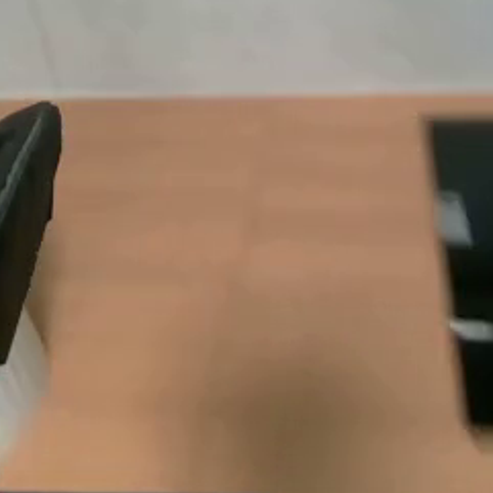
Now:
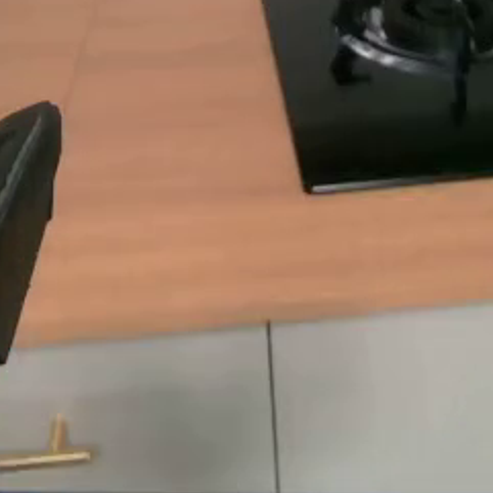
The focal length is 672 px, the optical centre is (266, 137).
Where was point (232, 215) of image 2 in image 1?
[388, 442]
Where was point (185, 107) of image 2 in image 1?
[346, 293]
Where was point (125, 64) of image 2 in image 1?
[291, 229]
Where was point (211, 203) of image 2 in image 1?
[368, 423]
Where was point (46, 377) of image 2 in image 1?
out of view
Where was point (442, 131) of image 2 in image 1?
out of view
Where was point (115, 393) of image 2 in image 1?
out of view
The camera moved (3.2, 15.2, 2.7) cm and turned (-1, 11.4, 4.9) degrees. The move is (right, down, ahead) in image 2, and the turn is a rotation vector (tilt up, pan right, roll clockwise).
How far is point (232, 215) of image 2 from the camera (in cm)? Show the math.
Same point in image 1: (388, 442)
Lens distortion: small
With the camera's turn undone = (388, 442) rotated by (1, -11.4, -4.9) degrees = (277, 417)
Disparity in y = 417 − 215 = 202 px
Pixels from centre = 417 − 137 = 280 px
Depth = (focal length × move down − pixels from centre × move ahead) / disparity = (672 × 15.2 − 280 × 2.7) / 202 = (10214.4 − 756) / 202 = 9458.4 / 202 = 46.8 cm
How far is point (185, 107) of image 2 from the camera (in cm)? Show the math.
Same point in image 1: (346, 293)
Lens distortion: small
With the camera's turn undone = (346, 293) rotated by (1, -11.4, -4.9) degrees = (224, 278)
Disparity in y = 278 − 107 = 171 px
Pixels from centre = 278 − 137 = 141 px
Depth = (focal length × move down − pixels from centre × move ahead) / disparity = (672 × 15.2 − 141 × 2.7) / 171 = (10214.4 − 380.7) / 171 = 9833.7 / 171 = 57.5 cm
